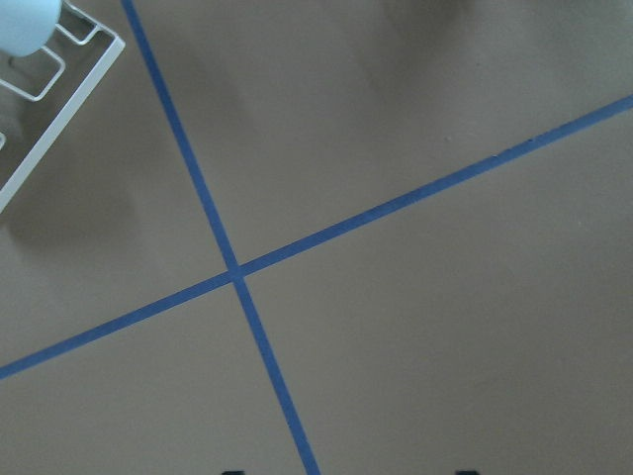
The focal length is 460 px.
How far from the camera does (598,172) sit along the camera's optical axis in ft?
1.202

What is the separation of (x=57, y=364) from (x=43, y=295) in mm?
61

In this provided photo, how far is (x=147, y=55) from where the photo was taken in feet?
1.382

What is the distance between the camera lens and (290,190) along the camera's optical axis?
1.279 feet

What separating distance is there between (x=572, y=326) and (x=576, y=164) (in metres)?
0.128

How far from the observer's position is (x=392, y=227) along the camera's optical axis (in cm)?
37.7

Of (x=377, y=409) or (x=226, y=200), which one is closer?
(x=377, y=409)

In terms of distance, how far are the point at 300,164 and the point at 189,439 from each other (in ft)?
0.795

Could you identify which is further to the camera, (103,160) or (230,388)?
(103,160)

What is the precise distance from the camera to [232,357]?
37.5 centimetres

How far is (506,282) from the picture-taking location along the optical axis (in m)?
0.361

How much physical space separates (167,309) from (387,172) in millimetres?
216

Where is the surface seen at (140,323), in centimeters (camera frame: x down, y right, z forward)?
(7.0, -14.8, 38.7)

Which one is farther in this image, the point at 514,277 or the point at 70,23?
the point at 70,23

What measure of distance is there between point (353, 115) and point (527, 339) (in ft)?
0.751

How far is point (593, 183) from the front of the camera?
1.199ft

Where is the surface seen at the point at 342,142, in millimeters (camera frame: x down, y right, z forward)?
(-84, 22, 391)

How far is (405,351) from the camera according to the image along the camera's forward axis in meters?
0.362

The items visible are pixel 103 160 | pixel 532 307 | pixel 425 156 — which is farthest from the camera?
pixel 103 160

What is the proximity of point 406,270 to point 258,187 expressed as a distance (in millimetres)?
142

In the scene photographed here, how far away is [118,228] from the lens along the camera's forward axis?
401 mm

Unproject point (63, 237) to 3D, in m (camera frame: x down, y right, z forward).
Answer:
(-0.002, -0.223, 0.404)

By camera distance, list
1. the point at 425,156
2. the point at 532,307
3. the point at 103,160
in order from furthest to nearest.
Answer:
the point at 103,160 → the point at 425,156 → the point at 532,307
